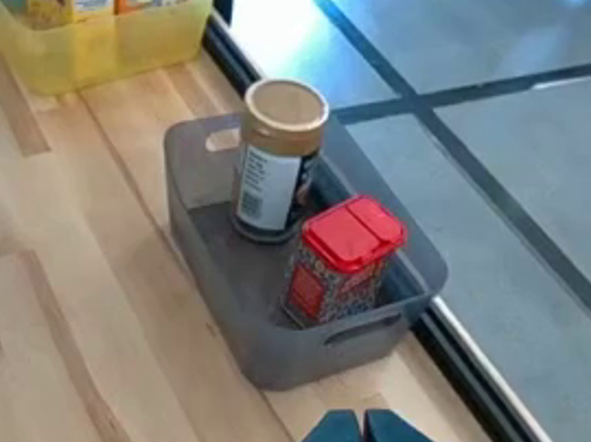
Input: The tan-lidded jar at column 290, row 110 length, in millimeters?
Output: 117
